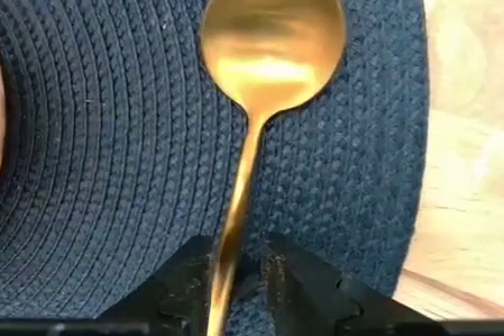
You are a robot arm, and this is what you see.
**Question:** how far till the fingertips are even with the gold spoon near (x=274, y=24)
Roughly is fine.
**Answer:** 2 centimeters.

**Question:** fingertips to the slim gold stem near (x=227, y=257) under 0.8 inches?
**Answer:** yes

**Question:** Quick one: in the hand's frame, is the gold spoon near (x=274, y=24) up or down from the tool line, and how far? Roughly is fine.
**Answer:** 6 centimeters up.

